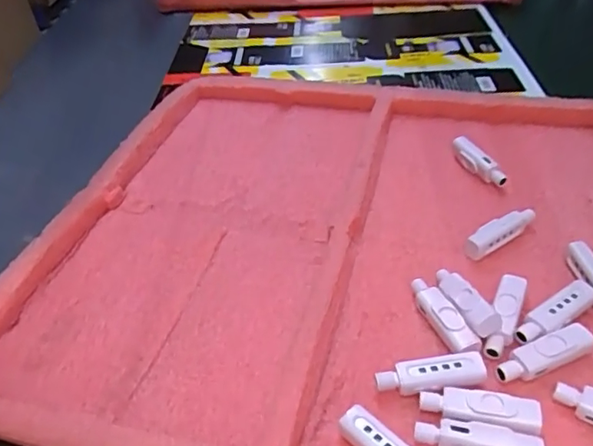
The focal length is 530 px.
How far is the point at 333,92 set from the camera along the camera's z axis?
518mm

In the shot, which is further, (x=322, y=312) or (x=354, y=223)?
(x=354, y=223)

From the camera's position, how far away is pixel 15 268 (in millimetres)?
351

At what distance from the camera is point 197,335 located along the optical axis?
1.050ft

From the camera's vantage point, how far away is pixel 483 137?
17.72 inches

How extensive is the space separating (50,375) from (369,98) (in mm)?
351

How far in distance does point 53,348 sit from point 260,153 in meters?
0.227

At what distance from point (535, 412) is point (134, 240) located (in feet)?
0.902

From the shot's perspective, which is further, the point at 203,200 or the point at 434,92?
the point at 434,92

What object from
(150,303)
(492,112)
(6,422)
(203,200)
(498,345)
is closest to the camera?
(6,422)

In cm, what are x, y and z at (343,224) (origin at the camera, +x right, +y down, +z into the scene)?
(3.2, 0.1, 36.3)

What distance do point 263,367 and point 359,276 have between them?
91 millimetres

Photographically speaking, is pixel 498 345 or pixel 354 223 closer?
pixel 498 345

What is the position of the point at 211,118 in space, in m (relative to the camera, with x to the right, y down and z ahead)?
(-0.083, -0.102, 0.523)

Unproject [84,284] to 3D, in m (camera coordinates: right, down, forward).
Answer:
(-0.141, 0.041, 0.355)

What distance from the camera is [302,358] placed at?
284 millimetres

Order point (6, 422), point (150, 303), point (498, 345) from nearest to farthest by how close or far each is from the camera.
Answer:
1. point (6, 422)
2. point (498, 345)
3. point (150, 303)

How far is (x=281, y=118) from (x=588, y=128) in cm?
27.1

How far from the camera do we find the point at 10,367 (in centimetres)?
31.0

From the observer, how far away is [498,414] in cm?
25.5

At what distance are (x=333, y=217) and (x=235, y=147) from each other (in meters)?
0.139

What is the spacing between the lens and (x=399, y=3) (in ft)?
2.719

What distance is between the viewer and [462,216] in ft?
1.255
